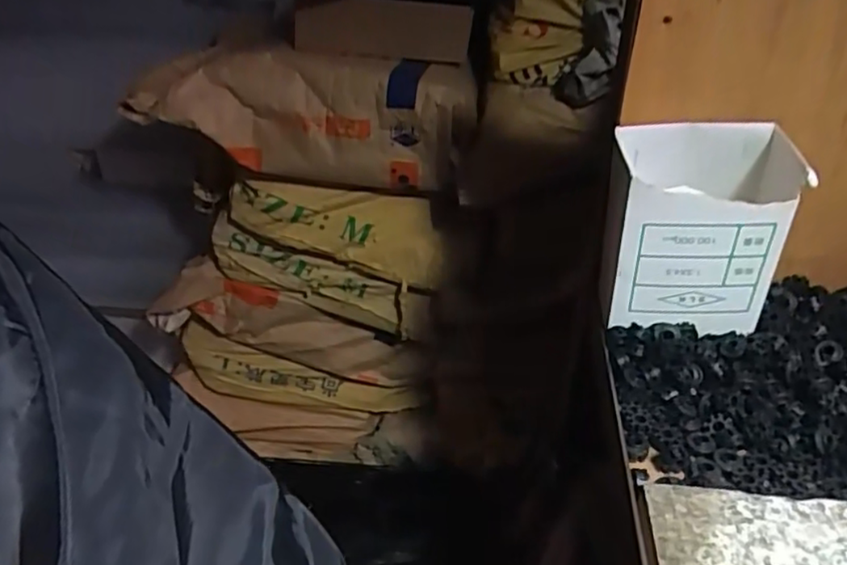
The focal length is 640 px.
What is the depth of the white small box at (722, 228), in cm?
50.2
